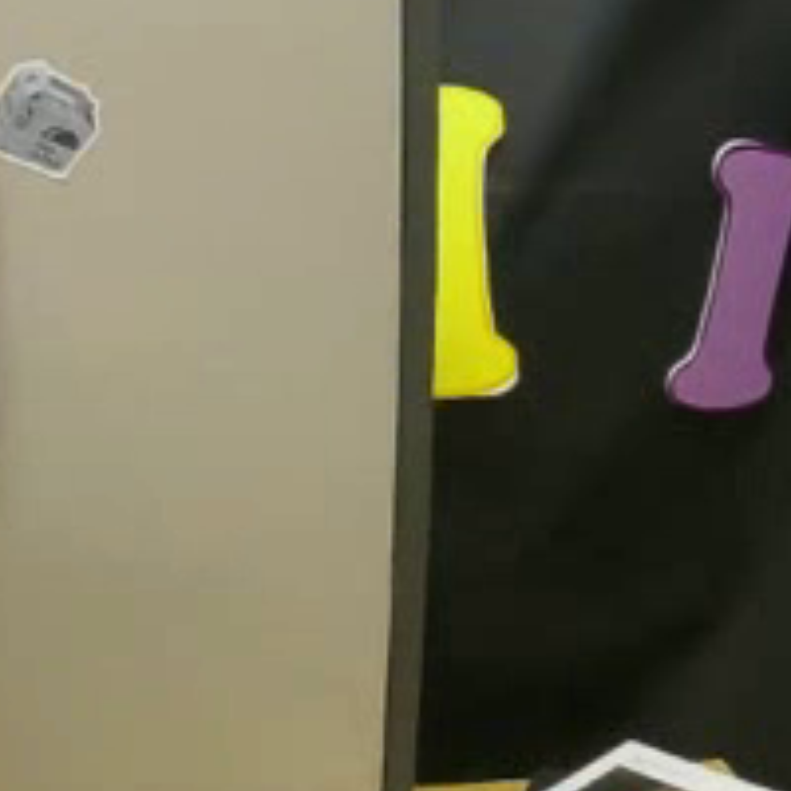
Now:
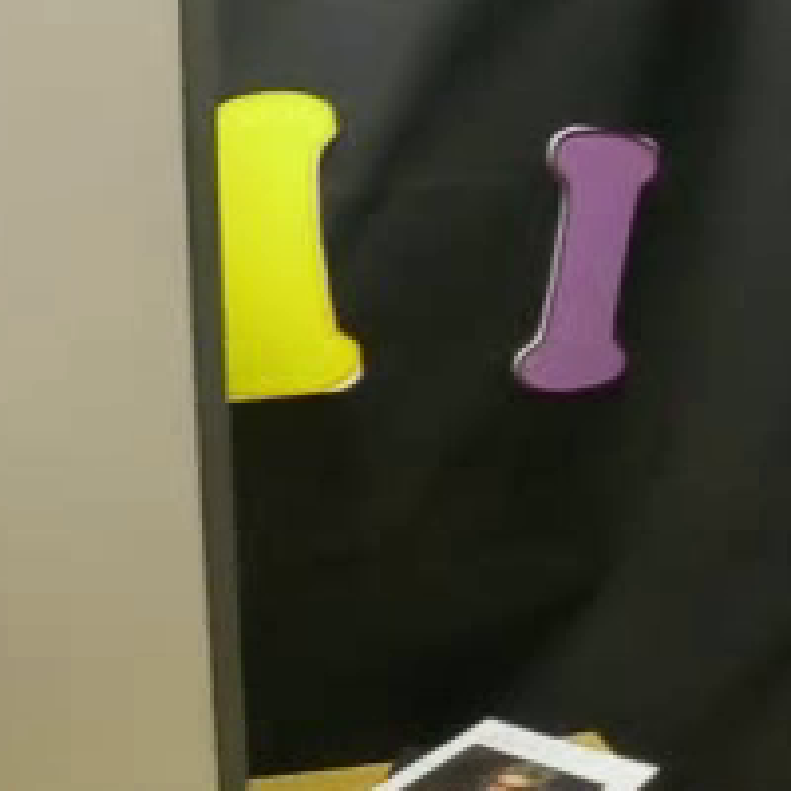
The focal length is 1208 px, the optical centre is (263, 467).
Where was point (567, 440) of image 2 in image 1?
[710, 461]
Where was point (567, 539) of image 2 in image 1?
[700, 563]
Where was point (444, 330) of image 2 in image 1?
[602, 341]
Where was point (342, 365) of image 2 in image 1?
[500, 371]
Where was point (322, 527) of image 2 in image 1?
[471, 537]
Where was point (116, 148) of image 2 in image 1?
[334, 115]
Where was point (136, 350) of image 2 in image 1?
[344, 331]
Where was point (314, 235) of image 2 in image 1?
[481, 235]
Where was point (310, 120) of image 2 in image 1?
[482, 116]
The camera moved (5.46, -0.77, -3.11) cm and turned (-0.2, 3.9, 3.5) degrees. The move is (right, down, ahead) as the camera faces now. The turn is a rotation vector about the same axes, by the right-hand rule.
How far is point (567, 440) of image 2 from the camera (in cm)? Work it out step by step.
Match in image 1: (710, 461)
Lens distortion: too large to triangulate
Estimated depth ≈ 117.4 cm
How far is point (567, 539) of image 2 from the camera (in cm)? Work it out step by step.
Match in image 1: (700, 563)
Lens distortion: too large to triangulate
Estimated depth ≈ 120.3 cm
